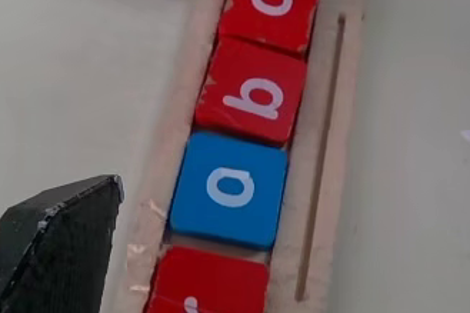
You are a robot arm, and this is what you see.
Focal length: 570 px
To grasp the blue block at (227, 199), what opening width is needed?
About 30 mm
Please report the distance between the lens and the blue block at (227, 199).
About 165 mm
